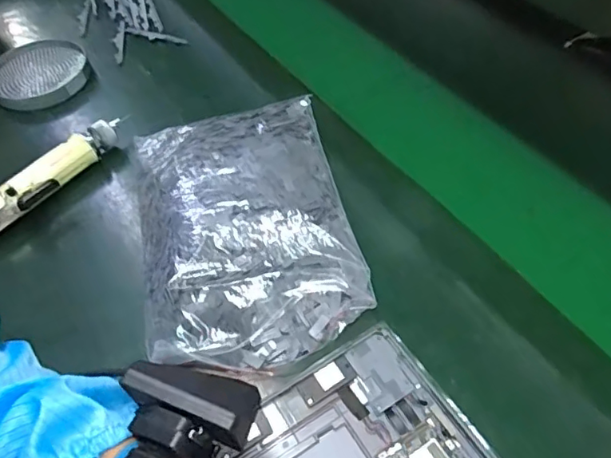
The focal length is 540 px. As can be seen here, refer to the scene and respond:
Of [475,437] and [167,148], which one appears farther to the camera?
[167,148]

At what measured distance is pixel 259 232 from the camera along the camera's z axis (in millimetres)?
456

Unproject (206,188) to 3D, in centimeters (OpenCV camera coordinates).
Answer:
(-8.9, -3.6, 48.5)

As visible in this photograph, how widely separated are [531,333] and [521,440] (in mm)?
81

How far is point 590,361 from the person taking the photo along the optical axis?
1.286ft

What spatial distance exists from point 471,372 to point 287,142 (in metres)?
0.264

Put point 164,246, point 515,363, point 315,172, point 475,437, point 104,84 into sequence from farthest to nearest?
point 104,84 → point 315,172 → point 164,246 → point 515,363 → point 475,437

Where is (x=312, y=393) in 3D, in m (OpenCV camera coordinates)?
(0.005, 0.113, 0.369)

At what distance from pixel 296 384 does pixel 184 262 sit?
0.453 ft

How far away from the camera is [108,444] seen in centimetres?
27.0

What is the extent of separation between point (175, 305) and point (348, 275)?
0.461ft

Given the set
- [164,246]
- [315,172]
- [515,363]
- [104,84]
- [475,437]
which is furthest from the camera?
[104,84]

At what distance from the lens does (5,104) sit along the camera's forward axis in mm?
615

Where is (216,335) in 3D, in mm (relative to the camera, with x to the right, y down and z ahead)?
(-68, 82, 412)

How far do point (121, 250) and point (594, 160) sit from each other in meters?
0.610

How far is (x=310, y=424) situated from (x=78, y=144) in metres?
0.361

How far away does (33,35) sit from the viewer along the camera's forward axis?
725 mm

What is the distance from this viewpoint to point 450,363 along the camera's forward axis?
405mm

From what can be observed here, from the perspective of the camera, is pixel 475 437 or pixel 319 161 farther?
pixel 319 161

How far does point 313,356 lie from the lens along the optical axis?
0.403 metres

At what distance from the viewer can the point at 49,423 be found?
0.267 m

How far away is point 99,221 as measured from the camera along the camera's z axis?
0.520 m

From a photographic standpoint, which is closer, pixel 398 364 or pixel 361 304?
pixel 398 364
